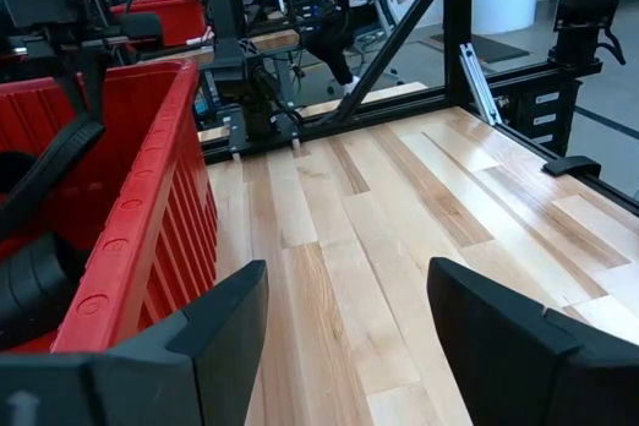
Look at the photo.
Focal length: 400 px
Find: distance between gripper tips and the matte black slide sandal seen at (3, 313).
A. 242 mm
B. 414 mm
B
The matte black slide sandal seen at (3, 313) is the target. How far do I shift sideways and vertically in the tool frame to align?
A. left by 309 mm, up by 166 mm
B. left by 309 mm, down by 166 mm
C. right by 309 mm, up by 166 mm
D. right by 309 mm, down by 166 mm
B
